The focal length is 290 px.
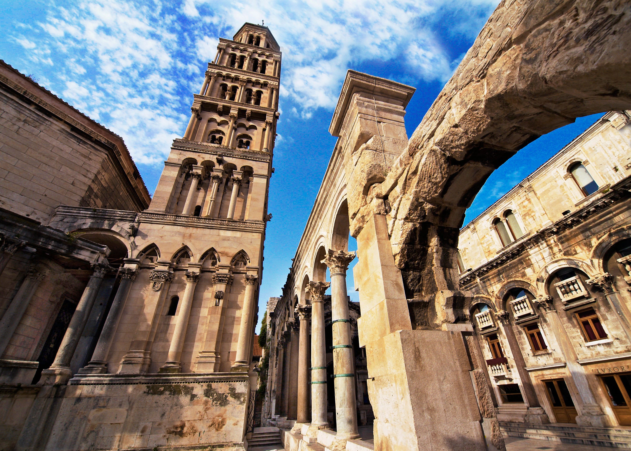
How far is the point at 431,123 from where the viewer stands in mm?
3613

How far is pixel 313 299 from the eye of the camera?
33.2 ft

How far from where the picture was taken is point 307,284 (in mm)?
11664

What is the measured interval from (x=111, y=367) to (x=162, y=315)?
6.83 ft

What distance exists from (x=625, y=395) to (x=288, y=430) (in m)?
12.8

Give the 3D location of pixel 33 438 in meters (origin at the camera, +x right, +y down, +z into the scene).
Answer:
(-7.75, 5.85, 7.86)

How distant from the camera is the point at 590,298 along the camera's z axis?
38.8ft

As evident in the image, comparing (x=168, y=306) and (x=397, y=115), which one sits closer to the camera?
(x=397, y=115)

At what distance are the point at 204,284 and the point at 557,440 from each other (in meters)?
15.3

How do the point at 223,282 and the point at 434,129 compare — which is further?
the point at 223,282

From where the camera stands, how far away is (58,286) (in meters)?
10.5

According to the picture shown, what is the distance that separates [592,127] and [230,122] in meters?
18.4

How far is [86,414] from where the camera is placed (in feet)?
27.3

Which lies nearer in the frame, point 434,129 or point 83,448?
point 434,129

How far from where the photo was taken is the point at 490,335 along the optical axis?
17.0m

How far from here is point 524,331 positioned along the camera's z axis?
14891 mm

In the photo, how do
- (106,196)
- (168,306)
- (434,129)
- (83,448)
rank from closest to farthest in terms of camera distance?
(434,129), (83,448), (168,306), (106,196)

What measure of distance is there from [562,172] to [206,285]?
689 inches

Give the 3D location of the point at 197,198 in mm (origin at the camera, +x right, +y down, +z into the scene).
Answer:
(-5937, -1345, 14414)

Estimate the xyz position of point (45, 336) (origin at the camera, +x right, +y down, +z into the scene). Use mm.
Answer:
(-9340, 3855, 9906)

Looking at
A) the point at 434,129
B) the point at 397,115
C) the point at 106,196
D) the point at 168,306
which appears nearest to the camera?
the point at 434,129

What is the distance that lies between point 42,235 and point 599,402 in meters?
21.7

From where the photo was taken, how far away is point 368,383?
3.90 meters
